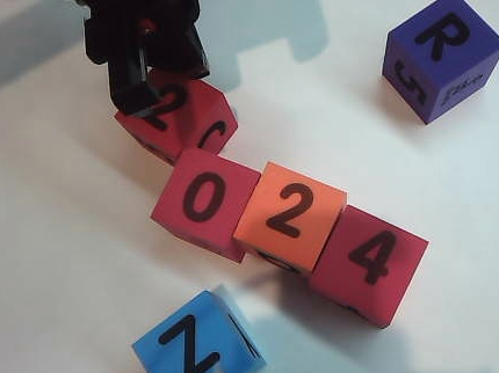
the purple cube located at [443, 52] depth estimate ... 13 inches.
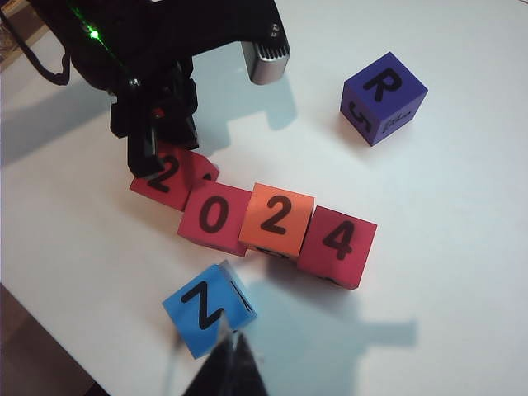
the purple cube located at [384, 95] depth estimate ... 13 inches.
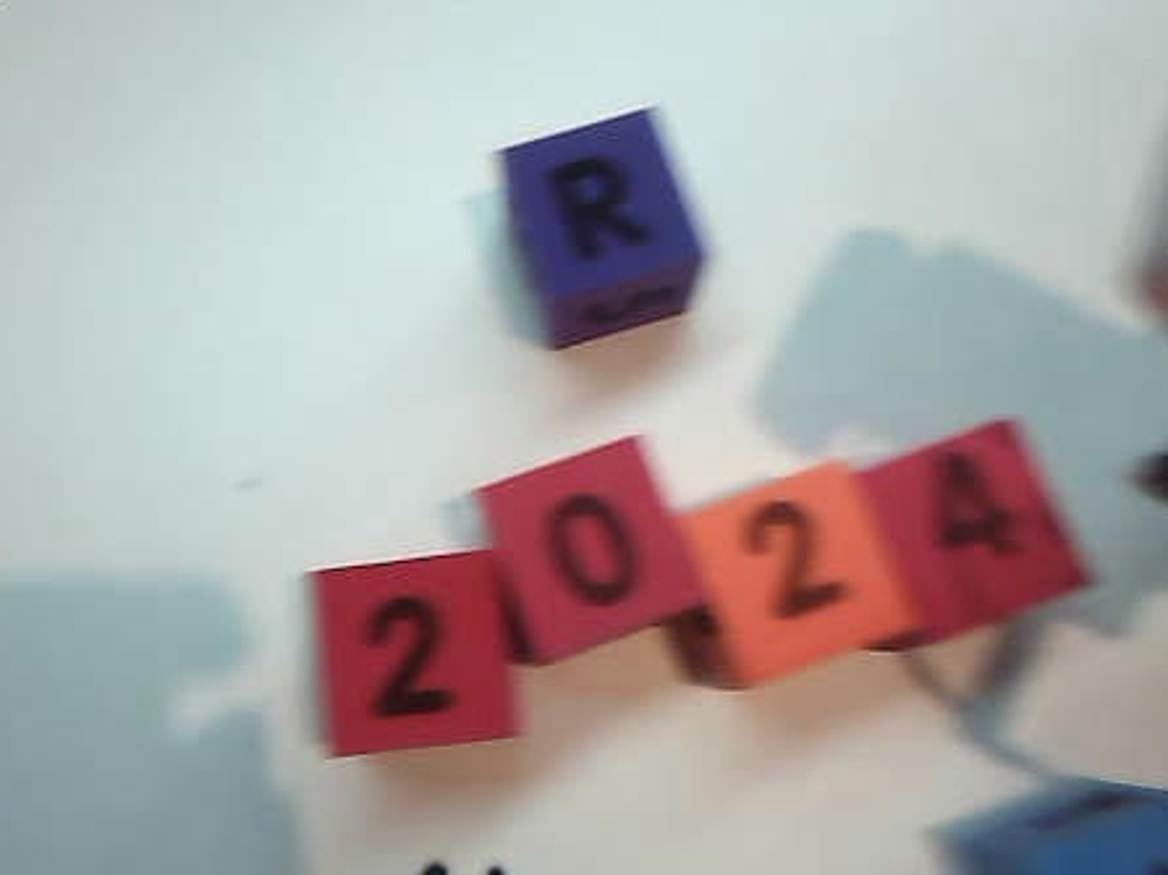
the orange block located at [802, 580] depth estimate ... 13 inches.
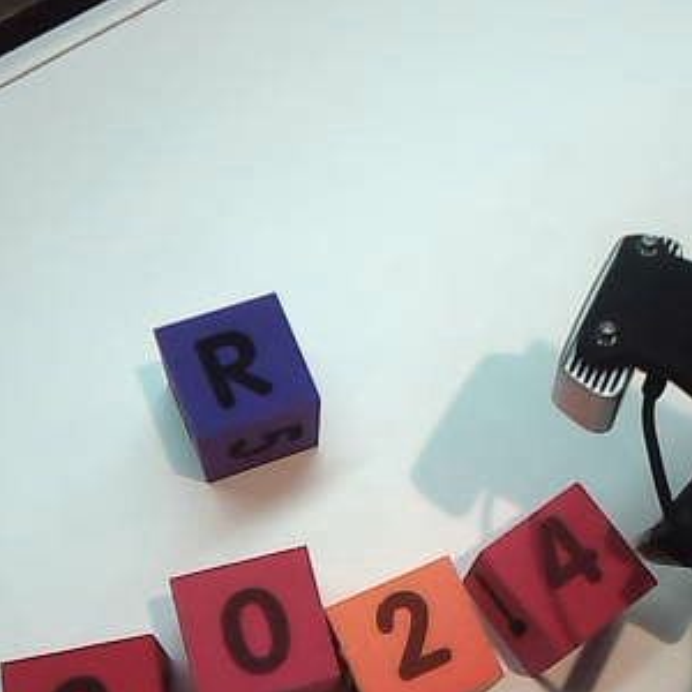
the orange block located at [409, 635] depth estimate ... 15 inches.
